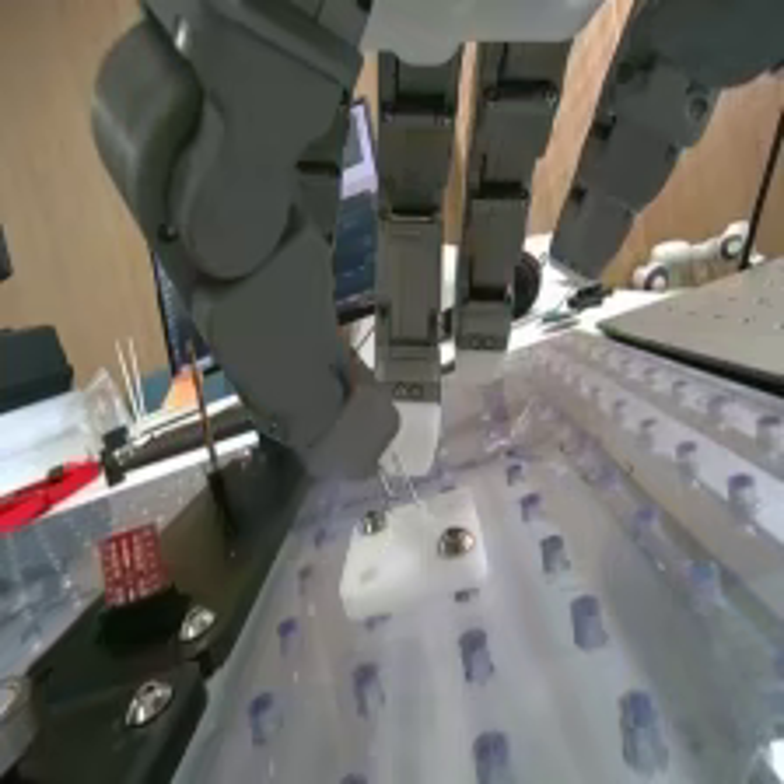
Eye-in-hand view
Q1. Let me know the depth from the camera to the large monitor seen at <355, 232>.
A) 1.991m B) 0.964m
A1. B

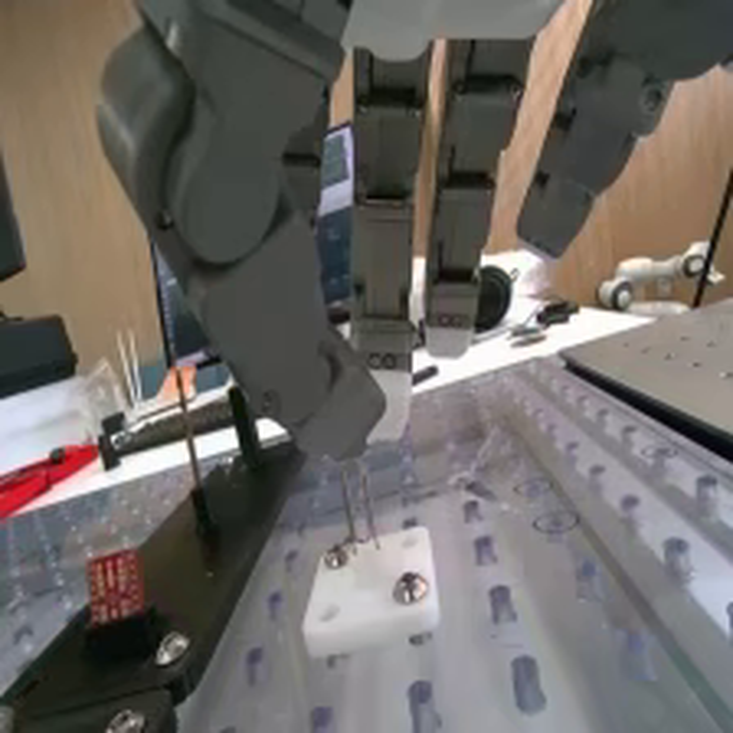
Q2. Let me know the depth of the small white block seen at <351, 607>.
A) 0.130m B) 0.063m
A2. A

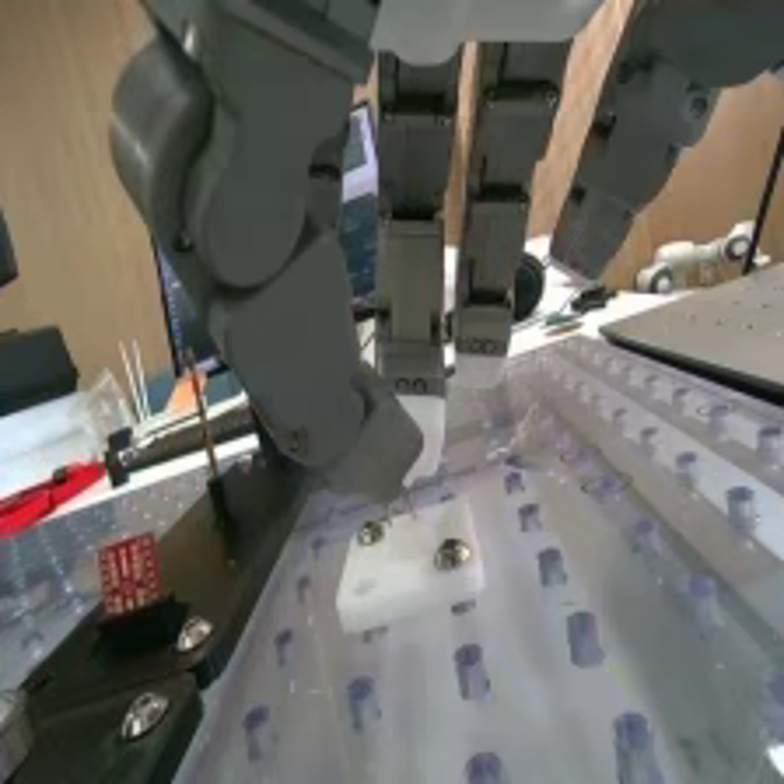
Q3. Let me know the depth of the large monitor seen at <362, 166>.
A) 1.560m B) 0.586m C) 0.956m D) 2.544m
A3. C

